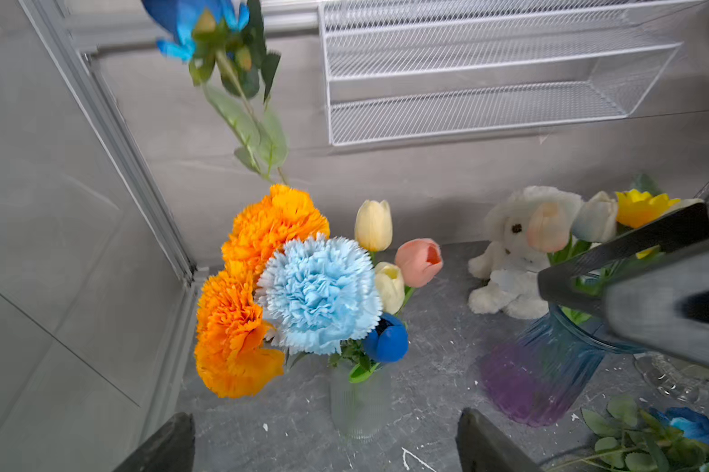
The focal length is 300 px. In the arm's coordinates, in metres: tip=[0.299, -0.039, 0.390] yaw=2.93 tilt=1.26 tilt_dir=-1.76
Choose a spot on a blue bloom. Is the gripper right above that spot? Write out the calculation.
Blue bloom: at (318, 298)
Going straight down, the gripper lands: below the image
Offset right in the image ≈ -0.006 m
Offset up in the image ≈ 0.073 m
Image right, in the arm's axes = (cos(yaw), sin(yaw)) = (cos(2.93), sin(2.93)) = (-0.978, 0.210)
Image up, in the arm's axes = (-sin(yaw), cos(yaw)) = (-0.210, -0.978)
Move = offset right · image right + offset up · image up = -0.006 · (-0.978, 0.210) + 0.073 · (-0.210, -0.978) = (-0.009, -0.073) m
Goal = tip + move = (0.299, -0.039) + (-0.009, -0.073) = (0.290, -0.112) m
Length of the move = √((-0.009)² + (-0.073)²) = 0.074 m
Lined up (within 0.02 m)? 0.074 ≥ 0.02, so no
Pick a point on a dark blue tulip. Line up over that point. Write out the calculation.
Dark blue tulip: at (384, 343)
Going straight down, the gripper lands: below the image
Offset right in the image ≈ 0.038 m
Offset up in the image ≈ 0.081 m
Image right, in the arm's axes = (cos(yaw), sin(yaw)) = (cos(2.93), sin(2.93)) = (-0.978, 0.210)
Image up, in the arm's axes = (-sin(yaw), cos(yaw)) = (-0.210, -0.978)
Move = offset right · image right + offset up · image up = 0.038 · (-0.978, 0.210) + 0.081 · (-0.210, -0.978) = (-0.054, -0.071) m
Goal = tip + move = (0.299, -0.039) + (-0.054, -0.071) = (0.245, -0.110) m
Length of the move = √((-0.054)² + (-0.071)²) = 0.089 m
Lined up already (within 0.02 m)? 0.089 ≥ 0.02, so no
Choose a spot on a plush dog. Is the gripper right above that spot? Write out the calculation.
Plush dog: at (535, 224)
Going straight down, the gripper lands: below the image
Offset right in the image ≈ 0.199 m
Offset up in the image ≈ 0.199 m
Image right, in the arm's axes = (cos(yaw), sin(yaw)) = (cos(2.93), sin(2.93)) = (-0.978, 0.210)
Image up, in the arm's axes = (-sin(yaw), cos(yaw)) = (-0.210, -0.978)
Move = offset right · image right + offset up · image up = 0.199 · (-0.978, 0.210) + 0.199 · (-0.210, -0.978) = (-0.236, -0.153) m
Goal = tip + move = (0.299, -0.039) + (-0.236, -0.153) = (0.063, -0.192) m
Length of the move = √((-0.236)² + (-0.153)²) = 0.281 m
Lined up (within 0.02 m)? 0.281 ≥ 0.02, so no
